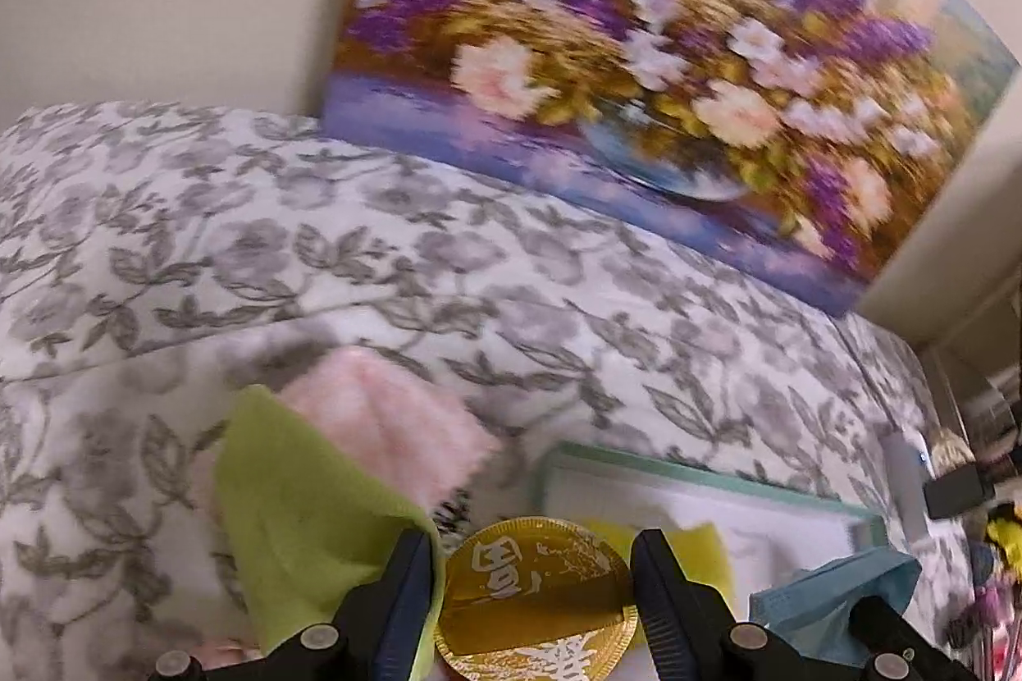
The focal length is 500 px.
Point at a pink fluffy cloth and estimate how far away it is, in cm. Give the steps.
Pixel: (390, 423)
Endpoints: (320, 360), (468, 479)
Span in the image = √((468 − 320)² + (479 − 360)²) = 190 px
Physical span ≈ 8.7 cm
Depth = focal length × physical span / span in the image = 500 × 8.7 / 190 = 22.9 cm
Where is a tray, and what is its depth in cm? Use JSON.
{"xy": [694, 477], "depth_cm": 29.6}
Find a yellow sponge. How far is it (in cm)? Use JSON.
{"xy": [703, 550], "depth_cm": 26.3}
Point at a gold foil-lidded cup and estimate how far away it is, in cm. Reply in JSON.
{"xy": [534, 628], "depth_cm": 11.4}
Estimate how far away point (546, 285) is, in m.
0.373
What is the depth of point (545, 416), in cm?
31.3
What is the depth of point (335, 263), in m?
0.325
